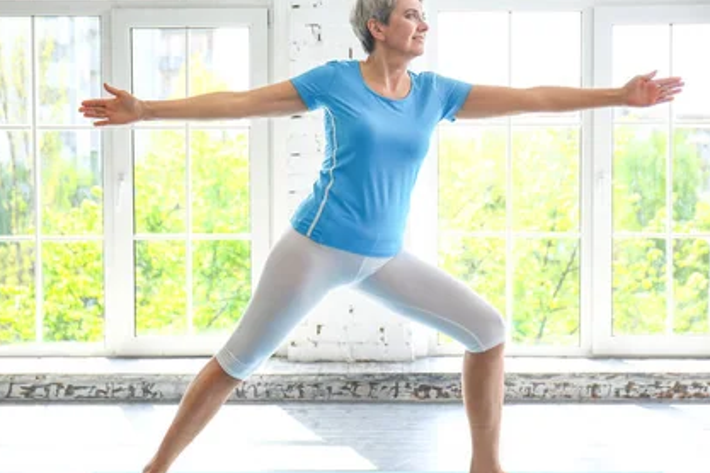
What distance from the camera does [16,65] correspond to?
5.29m

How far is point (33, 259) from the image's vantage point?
5.34 meters

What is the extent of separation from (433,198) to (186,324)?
1.21m

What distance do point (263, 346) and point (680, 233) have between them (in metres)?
2.57

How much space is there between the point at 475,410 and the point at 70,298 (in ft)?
8.31

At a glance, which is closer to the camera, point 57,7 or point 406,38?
point 406,38

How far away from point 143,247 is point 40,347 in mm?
644

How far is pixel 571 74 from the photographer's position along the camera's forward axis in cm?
523

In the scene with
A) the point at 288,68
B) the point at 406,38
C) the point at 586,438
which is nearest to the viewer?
the point at 406,38

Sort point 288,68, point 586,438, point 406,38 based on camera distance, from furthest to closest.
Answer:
point 288,68 > point 586,438 > point 406,38

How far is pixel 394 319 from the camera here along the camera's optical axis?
5103 mm

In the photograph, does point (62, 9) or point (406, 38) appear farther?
point (62, 9)

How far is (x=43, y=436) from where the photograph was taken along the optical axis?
4320 mm

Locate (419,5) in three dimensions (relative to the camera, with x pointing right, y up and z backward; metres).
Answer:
(0.18, 0.64, -3.32)

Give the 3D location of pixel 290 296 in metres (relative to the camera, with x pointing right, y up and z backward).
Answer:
(-0.17, -0.16, -3.22)

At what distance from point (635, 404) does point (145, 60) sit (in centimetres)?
252

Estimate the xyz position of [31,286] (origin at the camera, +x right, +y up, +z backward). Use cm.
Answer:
(-142, -22, -536)

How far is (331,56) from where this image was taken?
5.06 m

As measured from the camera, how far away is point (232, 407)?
4789 millimetres

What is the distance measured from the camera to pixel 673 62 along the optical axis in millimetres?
5178

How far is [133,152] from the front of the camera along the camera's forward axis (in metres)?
5.29

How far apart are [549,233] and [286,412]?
142cm

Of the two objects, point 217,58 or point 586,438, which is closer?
point 586,438
